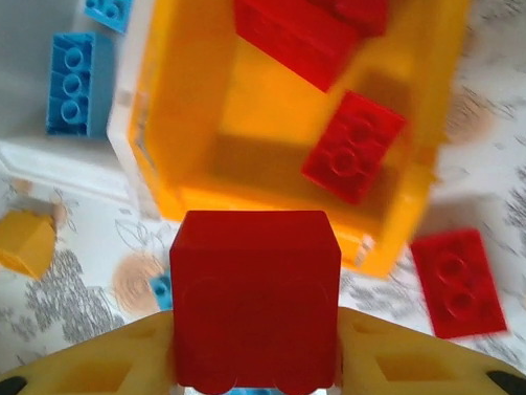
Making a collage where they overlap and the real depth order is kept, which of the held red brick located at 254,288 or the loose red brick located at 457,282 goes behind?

the loose red brick

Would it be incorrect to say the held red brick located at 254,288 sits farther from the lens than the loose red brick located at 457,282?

yes

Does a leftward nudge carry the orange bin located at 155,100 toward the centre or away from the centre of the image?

away from the centre

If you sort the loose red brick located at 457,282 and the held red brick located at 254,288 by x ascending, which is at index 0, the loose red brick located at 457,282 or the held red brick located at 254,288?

the held red brick

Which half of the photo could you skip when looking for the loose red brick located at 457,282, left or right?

left

